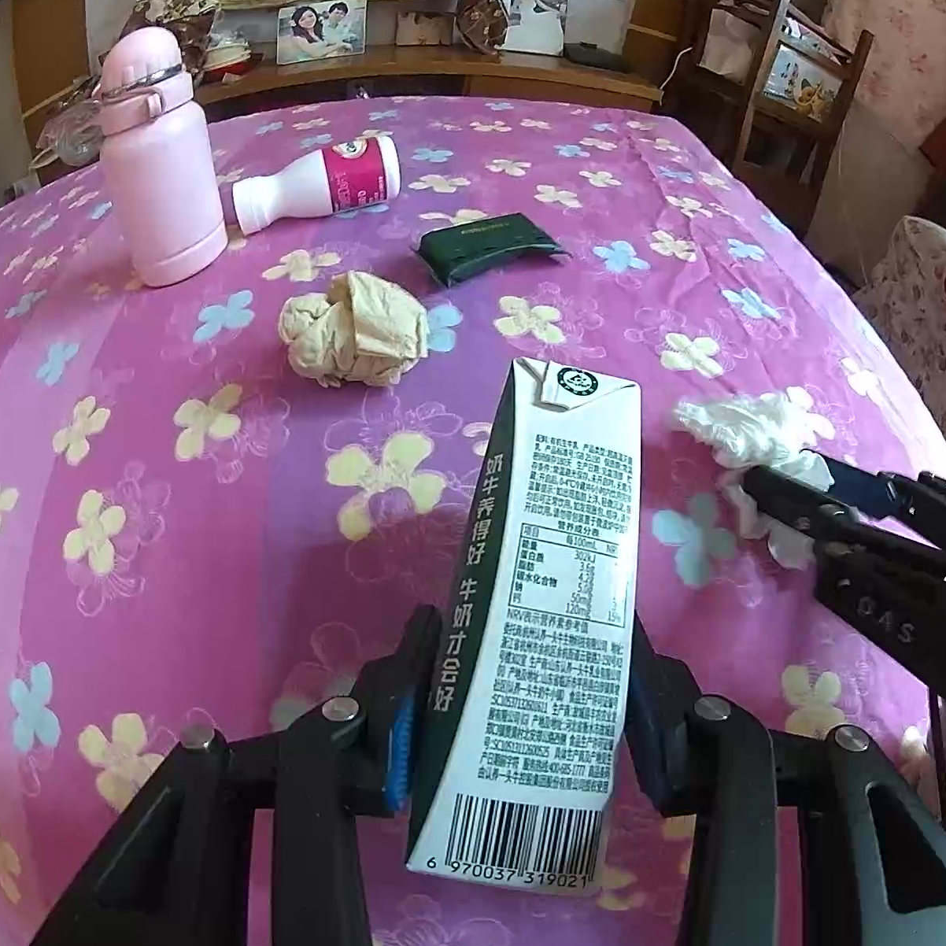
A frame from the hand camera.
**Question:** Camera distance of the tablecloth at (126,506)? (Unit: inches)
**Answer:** Roughly 6.0 inches.

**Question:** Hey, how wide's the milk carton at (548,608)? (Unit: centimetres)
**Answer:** Roughly 3.5 centimetres.

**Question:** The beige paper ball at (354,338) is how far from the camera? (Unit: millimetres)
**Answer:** Roughly 172 millimetres.

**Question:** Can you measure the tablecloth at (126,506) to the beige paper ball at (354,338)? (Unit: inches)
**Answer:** Roughly 4.7 inches.

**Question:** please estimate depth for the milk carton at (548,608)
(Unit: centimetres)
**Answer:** Roughly 8.7 centimetres.

